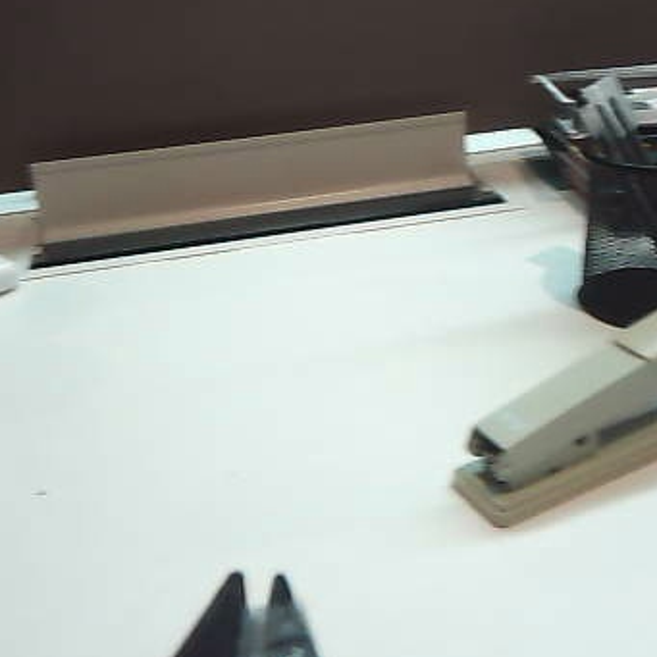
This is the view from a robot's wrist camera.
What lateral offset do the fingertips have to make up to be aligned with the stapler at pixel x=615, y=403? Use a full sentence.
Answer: Laterally, the stapler at pixel x=615, y=403 lies away from the gripper tips by 12.7 centimetres right.
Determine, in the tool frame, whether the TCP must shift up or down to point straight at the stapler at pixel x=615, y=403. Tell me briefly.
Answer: It's down.
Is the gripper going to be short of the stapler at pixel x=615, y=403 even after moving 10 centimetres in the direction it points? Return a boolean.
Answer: true
